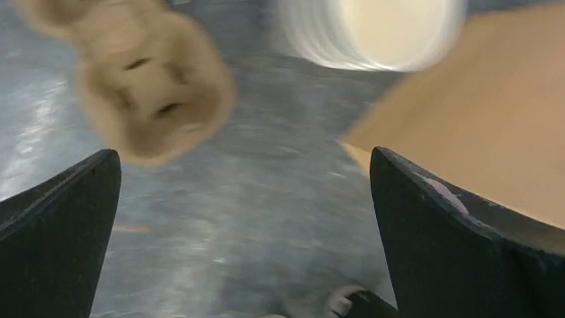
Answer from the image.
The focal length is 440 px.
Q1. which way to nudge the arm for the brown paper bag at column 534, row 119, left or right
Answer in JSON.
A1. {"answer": "right"}

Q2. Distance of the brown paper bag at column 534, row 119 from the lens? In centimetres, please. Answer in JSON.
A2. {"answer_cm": 31.0}

